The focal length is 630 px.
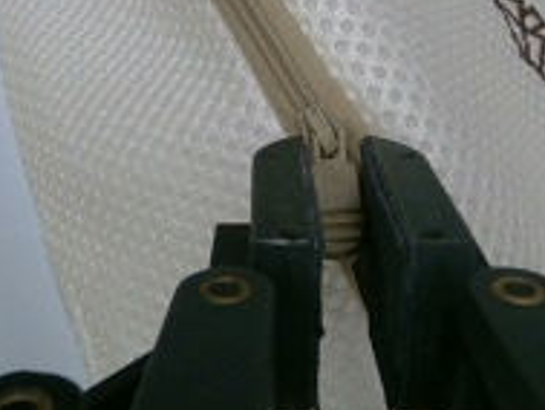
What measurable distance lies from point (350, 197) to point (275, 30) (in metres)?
0.031

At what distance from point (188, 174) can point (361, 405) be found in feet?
0.169

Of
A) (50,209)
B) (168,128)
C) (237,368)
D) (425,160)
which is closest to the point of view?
(237,368)

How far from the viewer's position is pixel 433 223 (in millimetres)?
76

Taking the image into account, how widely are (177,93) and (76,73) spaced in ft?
0.121

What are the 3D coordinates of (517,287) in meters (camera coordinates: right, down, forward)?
(0.027, 0.009, 0.071)

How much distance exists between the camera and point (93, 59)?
14.6 cm

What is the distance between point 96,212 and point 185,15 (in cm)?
4.6

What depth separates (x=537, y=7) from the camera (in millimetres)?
161

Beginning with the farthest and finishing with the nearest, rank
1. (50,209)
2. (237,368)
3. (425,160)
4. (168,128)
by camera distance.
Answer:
(50,209) > (168,128) > (425,160) > (237,368)

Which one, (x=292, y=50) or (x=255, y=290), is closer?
(x=255, y=290)

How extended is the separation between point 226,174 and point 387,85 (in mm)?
34

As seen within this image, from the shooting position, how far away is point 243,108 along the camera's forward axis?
0.111 metres

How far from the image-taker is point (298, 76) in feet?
0.324

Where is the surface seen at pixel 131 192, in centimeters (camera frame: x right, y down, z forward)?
(-2.9, -0.3, 13.0)

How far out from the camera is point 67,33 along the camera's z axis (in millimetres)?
154

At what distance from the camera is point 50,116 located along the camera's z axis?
0.150 metres

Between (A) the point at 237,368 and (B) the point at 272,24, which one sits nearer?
(A) the point at 237,368

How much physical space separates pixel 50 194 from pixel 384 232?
0.093 metres

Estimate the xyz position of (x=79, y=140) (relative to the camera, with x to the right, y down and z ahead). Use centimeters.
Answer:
(-4.4, -1.5, 14.2)

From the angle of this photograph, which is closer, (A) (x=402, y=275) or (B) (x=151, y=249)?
(A) (x=402, y=275)

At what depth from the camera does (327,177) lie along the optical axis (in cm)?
9.4

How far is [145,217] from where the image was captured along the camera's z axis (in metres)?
0.127
